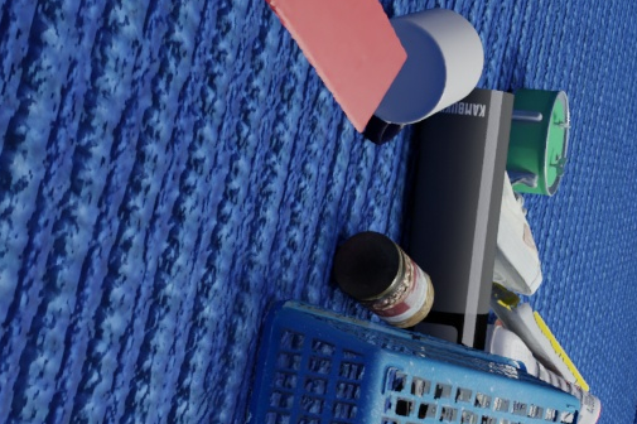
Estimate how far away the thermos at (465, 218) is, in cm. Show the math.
Edge pixels: (486, 88), (457, 343)
Physical size across the line of sight ≈ 23.8 cm
Size in the image = √((486 − 457)² + (343 − 88)²) = 257 px
Focal length ≈ 1160 px
Depth = focal length × physical size ÷ size in the image = 1160 × 23.8 ÷ 257 = 107.4 cm
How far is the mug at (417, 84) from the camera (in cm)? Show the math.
Edge pixels: (395, 16), (395, 135)
Physical size across the line of sight ≈ 9.5 cm
Size in the image = 135 − 16 = 119 px
Depth = focal length × physical size ÷ size in the image = 1160 × 9.5 ÷ 119 = 92.6 cm
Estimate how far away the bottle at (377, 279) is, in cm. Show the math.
Edge pixels: (338, 246), (431, 309)
Physical size across the line of sight ≈ 9.3 cm
Size in the image = √((431 − 338)² + (309 − 246)²) = 112 px
Depth = focal length × physical size ÷ size in the image = 1160 × 9.3 ÷ 112 = 96.3 cm
